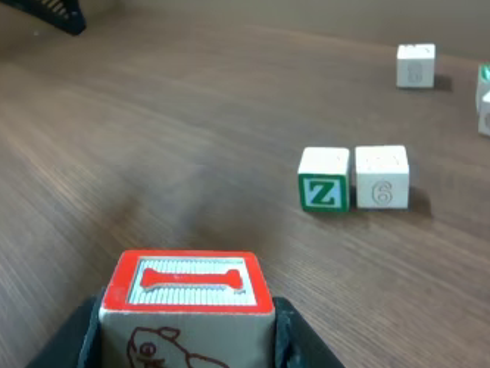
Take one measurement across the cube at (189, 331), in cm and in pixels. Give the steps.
Physical size ≈ 2.9 cm
Endpoints: (102, 331), (272, 331)
Apparent size = 272 − 102 = 170 px
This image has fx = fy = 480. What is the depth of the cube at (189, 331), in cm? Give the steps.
Distance = focal length × physical size / apparent size = 480 × 2.9 / 170 = 8.2 cm
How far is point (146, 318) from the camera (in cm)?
8.1
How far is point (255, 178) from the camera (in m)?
0.358
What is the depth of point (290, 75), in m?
0.504
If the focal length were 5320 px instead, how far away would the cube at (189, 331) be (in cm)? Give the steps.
Distance = focal length × physical size / apparent size = 5320 × 2.9 / 170 = 90.8 cm
